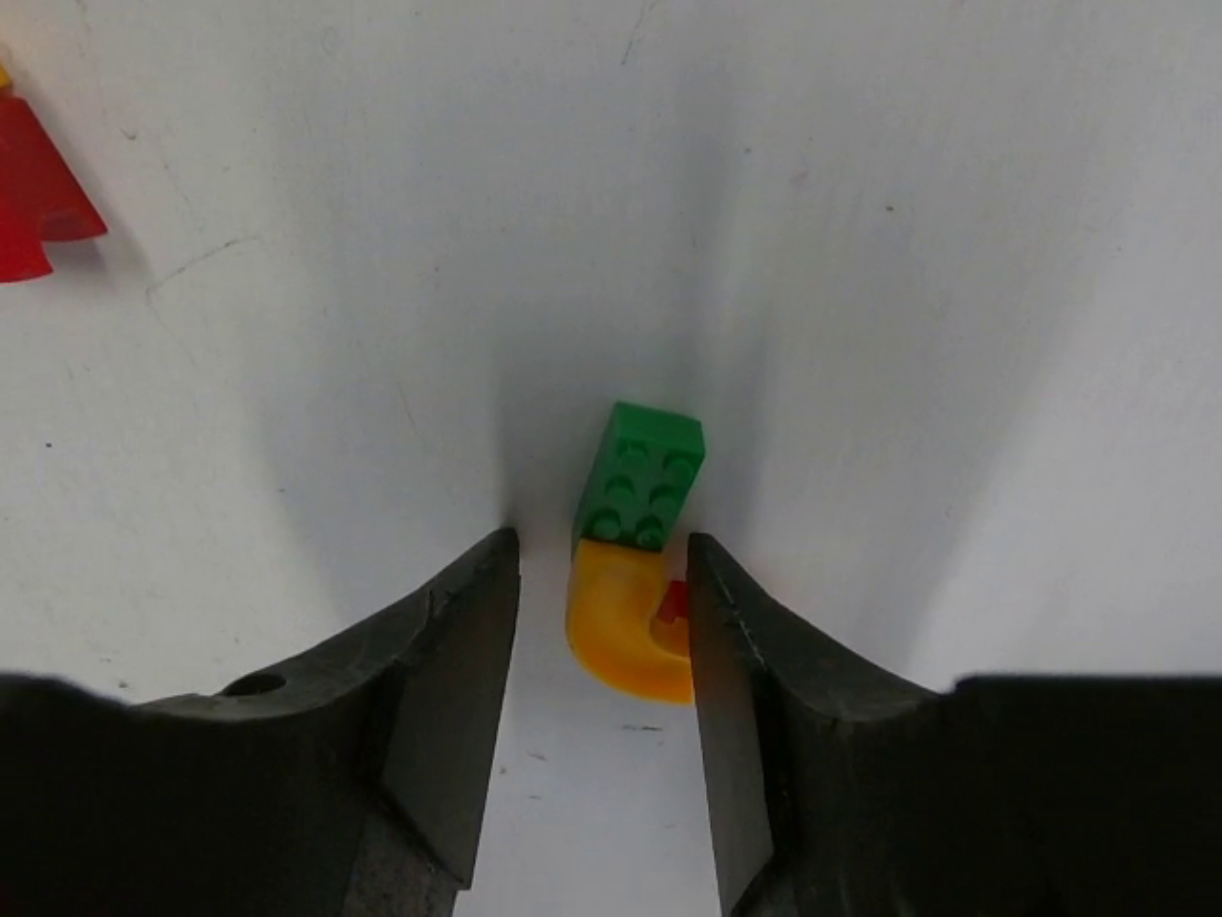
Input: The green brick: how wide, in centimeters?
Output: 1.7 cm
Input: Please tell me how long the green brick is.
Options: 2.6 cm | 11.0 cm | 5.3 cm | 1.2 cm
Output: 2.6 cm
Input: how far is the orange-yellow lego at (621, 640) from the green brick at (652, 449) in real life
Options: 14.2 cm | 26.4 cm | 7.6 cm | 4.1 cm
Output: 4.1 cm
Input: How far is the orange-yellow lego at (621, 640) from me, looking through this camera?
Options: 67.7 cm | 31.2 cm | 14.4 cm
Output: 14.4 cm
